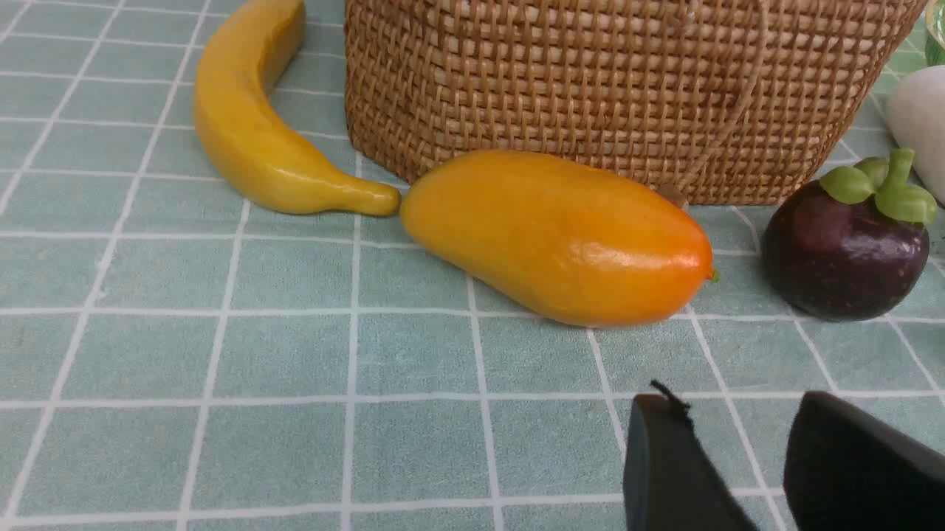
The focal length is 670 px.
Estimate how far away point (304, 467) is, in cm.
21.5
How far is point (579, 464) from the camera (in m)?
0.23
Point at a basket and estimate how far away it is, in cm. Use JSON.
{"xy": [590, 88], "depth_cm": 26.9}
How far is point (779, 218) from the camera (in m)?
0.28
